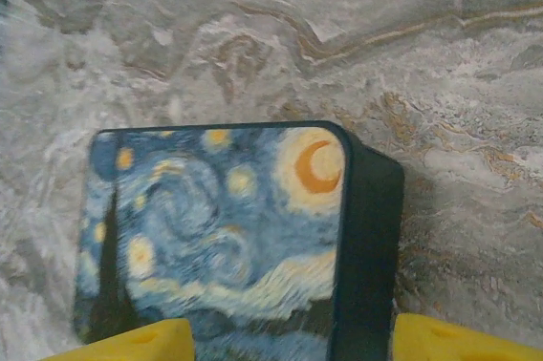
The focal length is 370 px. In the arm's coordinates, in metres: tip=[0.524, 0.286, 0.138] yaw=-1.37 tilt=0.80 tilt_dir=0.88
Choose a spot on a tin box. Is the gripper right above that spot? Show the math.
Tin box: pixel (221, 250)
Going straight down, the gripper lands at: (417, 288)
Offset right in the image ~ -0.062 m
Offset up in the image ~ 0.022 m
Image right, in the arm's axes = (cos(yaw), sin(yaw)) = (cos(-1.37), sin(-1.37)) = (0.199, -0.980)
Image up, in the arm's axes = (-sin(yaw), cos(yaw)) = (0.980, 0.199)
Move = offset right * image right + offset up * image up = -0.062 * (0.199, -0.980) + 0.022 * (0.980, 0.199) = (0.009, 0.065) m
New position = tip + move = (0.524, 0.286) + (0.009, 0.065) = (0.533, 0.351) m
Length of the move = sqrt(0.009**2 + 0.065**2) = 0.066 m
Lined up (within 0.02 m)? 0.066 >= 0.02, so no
